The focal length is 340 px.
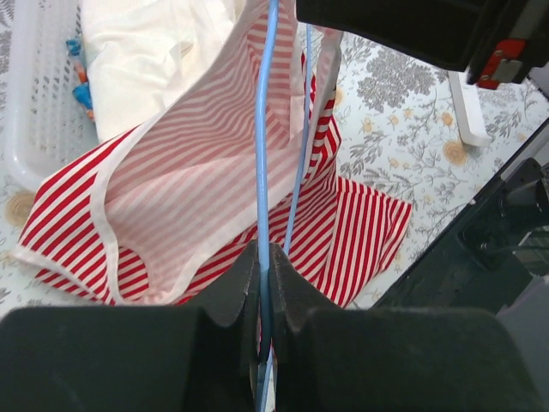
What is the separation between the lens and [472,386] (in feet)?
0.10

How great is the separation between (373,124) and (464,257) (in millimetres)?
222

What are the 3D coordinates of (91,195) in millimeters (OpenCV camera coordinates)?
(-138, -11, 261)

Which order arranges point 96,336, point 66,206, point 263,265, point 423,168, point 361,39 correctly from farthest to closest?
1. point 361,39
2. point 423,168
3. point 66,206
4. point 263,265
5. point 96,336

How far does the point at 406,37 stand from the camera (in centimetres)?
14.0

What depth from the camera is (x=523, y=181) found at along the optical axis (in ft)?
1.63

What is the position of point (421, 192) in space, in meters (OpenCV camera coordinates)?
(0.215, -0.023, 0.467)

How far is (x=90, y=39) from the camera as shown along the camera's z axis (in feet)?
1.23

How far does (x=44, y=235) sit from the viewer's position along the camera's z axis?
27.3 cm

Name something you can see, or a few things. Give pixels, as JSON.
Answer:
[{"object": "blue wire hanger", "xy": [261, 130]}]

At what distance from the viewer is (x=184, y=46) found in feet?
1.26

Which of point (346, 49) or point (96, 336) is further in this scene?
point (346, 49)

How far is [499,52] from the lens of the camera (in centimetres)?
11.5

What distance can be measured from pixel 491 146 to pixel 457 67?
0.47 m

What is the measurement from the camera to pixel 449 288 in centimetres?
43.5

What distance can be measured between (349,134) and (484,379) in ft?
1.52

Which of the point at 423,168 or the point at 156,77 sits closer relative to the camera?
the point at 156,77

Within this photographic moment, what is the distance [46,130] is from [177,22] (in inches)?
7.63
